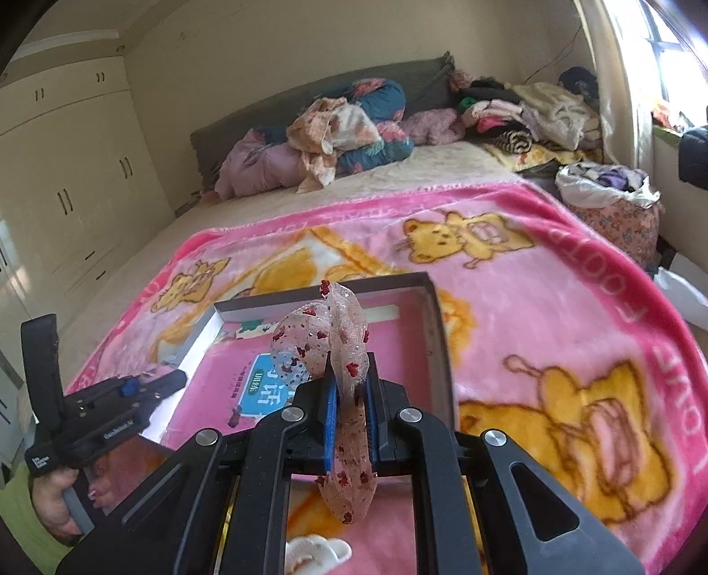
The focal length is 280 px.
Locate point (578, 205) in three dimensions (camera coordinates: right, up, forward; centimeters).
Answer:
(97.3, 36.1, 86.2)

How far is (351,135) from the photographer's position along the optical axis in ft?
3.355

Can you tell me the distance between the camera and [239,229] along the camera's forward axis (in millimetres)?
752

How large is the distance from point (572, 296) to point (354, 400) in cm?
29.9

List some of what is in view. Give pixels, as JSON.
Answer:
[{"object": "sheer ribbon bow", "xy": [326, 330]}, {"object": "white hair clip", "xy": [317, 555]}]

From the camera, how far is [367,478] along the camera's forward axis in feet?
0.324

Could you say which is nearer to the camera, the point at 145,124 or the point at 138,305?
the point at 138,305

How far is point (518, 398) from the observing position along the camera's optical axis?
0.187 meters

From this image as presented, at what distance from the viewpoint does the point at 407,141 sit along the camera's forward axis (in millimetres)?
1051

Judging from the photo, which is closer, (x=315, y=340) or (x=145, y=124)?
(x=315, y=340)

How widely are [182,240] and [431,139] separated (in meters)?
1.356

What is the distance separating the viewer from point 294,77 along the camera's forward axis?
1.682 meters

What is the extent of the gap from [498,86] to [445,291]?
177.1 cm

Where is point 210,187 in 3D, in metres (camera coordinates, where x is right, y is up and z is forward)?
(-1.230, 0.871, 2.045)

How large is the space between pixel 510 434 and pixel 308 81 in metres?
2.354

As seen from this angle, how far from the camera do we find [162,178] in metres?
2.244

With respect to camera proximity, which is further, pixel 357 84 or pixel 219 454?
pixel 357 84

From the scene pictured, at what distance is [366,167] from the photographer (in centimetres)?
108.2
